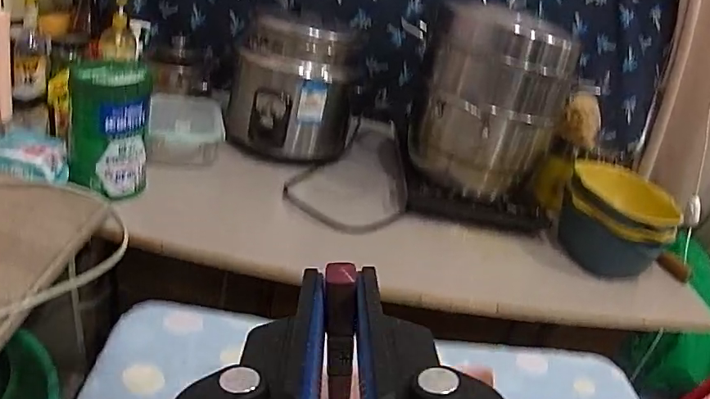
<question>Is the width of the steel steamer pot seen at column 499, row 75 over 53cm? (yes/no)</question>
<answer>no</answer>
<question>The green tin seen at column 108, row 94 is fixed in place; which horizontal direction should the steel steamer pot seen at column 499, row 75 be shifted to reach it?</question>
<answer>left</answer>
